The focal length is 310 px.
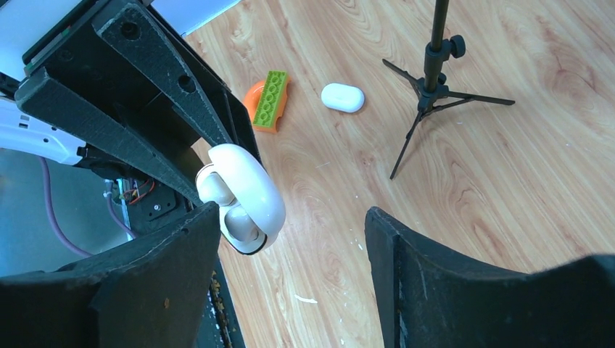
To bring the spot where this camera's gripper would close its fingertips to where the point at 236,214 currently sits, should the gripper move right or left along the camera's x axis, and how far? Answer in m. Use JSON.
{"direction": "left", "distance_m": 0.027}

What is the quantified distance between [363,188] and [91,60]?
364 millimetres

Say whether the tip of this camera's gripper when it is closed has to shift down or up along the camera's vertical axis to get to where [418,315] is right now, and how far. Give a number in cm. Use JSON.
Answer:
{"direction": "down", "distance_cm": 1.9}

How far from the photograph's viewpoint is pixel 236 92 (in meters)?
0.561

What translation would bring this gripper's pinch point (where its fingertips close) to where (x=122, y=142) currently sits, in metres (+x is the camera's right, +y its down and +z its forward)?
(-0.087, -0.033, 0.009)

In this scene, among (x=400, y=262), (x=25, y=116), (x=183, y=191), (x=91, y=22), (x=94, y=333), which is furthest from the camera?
(x=25, y=116)

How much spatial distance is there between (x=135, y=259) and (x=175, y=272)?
17 mm

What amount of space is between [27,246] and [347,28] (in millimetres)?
754

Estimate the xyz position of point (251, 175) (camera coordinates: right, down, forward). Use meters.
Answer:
(-0.024, 0.002, 0.140)

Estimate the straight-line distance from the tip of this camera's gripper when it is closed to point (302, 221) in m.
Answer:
0.321

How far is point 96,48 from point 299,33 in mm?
457

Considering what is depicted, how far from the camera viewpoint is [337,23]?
0.530m

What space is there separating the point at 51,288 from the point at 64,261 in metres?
0.695

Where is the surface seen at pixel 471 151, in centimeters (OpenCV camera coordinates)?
(22.4, -2.7, 41.6)

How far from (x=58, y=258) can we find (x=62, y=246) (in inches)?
0.89

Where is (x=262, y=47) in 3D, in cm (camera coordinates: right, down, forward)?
(-7.6, -22.8, 56.7)

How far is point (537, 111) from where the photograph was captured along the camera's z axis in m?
0.403

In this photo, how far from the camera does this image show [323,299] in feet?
1.408

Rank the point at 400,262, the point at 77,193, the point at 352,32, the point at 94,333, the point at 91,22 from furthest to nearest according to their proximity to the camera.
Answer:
the point at 77,193 > the point at 352,32 > the point at 91,22 > the point at 400,262 > the point at 94,333

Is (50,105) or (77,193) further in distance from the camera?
(77,193)

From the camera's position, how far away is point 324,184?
46.9 centimetres

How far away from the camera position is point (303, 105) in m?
0.512

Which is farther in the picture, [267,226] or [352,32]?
[352,32]

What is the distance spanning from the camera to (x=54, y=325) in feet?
0.178

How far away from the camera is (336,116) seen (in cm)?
48.9

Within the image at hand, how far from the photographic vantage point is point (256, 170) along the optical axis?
143mm
